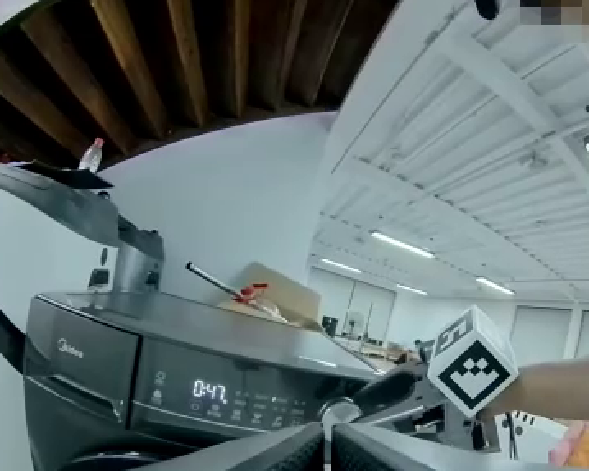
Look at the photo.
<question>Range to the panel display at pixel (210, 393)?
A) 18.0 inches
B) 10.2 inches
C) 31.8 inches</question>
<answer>B</answer>
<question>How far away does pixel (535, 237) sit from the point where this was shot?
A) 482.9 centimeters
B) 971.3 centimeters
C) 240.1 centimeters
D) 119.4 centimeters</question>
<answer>C</answer>
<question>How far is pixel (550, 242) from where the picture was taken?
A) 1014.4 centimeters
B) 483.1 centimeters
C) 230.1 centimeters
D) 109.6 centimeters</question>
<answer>C</answer>
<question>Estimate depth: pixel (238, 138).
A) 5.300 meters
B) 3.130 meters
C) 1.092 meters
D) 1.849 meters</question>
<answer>D</answer>
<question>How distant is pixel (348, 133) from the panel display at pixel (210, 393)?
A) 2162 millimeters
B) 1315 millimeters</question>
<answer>A</answer>
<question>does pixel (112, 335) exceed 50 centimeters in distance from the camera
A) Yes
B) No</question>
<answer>B</answer>
